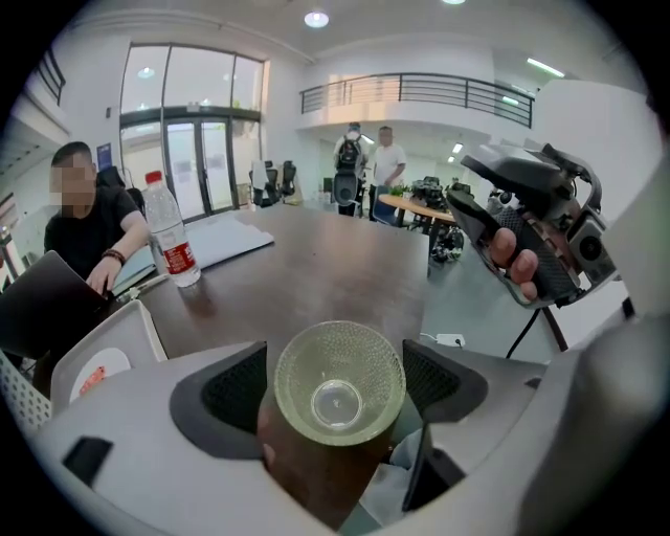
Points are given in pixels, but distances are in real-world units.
**what is distance between the spot at (248,277) and the spot at (450,162)
A rough figure will do.**
About 617 centimetres

**What is the distance between the spot at (387,310) and the spot at (451,143), measured point to point? A rough figure will do.**
About 553 centimetres

**Find the distance between the spot at (451,143) and the camera. A rough figure will do.**
About 321 centimetres

